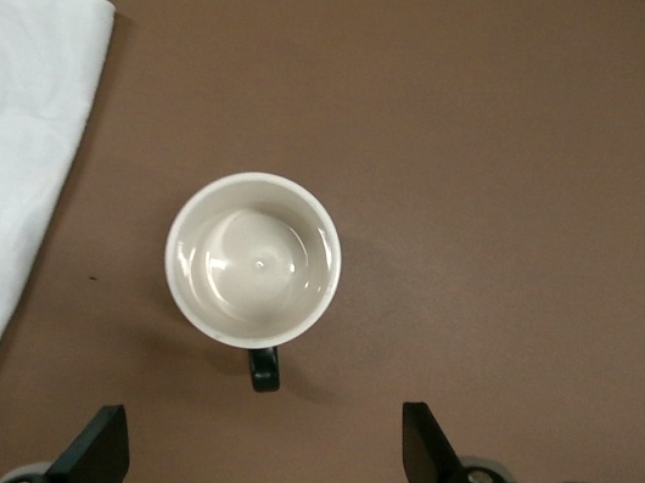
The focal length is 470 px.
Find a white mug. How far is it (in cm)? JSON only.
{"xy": [253, 258], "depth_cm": 33.3}
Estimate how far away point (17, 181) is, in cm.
32.8
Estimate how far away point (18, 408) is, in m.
0.318
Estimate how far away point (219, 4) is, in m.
0.355
